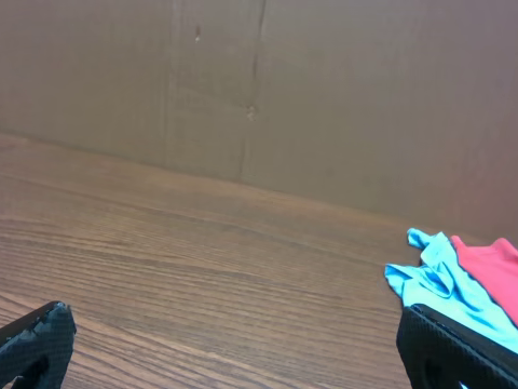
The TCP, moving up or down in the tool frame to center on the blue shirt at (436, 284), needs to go 8.1 inches down.
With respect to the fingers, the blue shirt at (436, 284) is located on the right.
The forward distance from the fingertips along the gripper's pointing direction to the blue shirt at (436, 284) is 10.6 inches.
